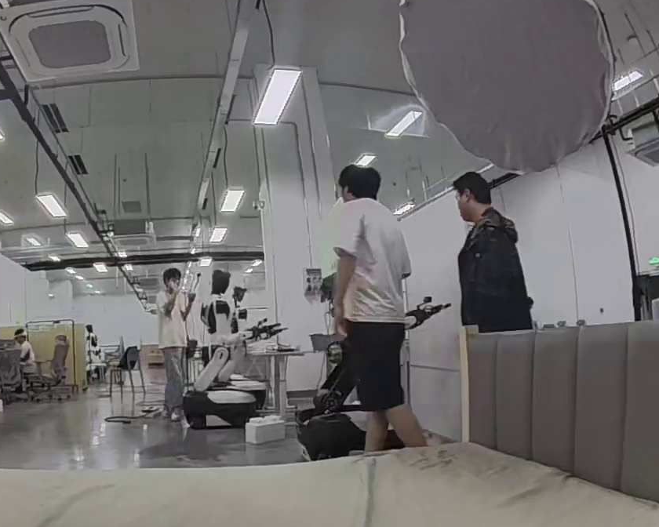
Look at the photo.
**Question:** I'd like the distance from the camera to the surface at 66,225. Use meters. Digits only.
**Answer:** 7.59

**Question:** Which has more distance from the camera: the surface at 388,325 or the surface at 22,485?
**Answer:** surface at 388,325

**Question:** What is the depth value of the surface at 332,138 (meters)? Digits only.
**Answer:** 8.60

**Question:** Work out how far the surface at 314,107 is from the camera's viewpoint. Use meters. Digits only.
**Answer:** 7.39

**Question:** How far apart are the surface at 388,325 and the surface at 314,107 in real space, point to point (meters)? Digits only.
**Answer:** 5.87

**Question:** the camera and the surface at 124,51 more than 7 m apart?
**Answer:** no

